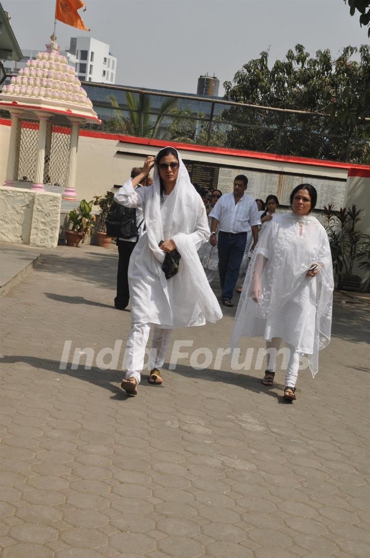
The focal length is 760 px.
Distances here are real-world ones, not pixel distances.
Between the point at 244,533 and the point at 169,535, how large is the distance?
0.39 m

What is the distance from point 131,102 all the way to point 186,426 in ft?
56.2

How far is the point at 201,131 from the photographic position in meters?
20.9

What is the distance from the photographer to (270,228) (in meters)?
6.58

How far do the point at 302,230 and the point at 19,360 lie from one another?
106 inches

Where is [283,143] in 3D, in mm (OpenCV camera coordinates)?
(2714, -3715, 20766)

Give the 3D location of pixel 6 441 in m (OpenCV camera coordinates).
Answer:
(-1.06, 0.97, 4.51)

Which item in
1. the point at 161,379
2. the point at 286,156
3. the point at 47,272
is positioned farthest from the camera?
the point at 286,156

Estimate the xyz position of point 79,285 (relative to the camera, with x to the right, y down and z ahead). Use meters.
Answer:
(-1.62, 0.10, 11.59)

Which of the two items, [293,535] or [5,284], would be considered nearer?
[293,535]

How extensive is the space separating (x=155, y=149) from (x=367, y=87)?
10.1 m

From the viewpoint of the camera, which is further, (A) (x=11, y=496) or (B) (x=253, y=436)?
(B) (x=253, y=436)

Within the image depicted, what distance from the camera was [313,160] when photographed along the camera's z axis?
2053cm

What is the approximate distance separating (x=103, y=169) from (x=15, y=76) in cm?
413

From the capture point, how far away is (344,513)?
162 inches

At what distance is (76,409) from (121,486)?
4.51 feet

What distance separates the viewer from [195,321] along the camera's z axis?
6.15m

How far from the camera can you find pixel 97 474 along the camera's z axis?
4.18 meters

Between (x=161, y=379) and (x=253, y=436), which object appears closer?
(x=253, y=436)

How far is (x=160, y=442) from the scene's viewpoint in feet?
16.0

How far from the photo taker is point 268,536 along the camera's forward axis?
3.67 m

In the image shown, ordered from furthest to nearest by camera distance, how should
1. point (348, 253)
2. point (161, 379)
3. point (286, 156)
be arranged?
point (286, 156), point (348, 253), point (161, 379)

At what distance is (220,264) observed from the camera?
11.5 meters
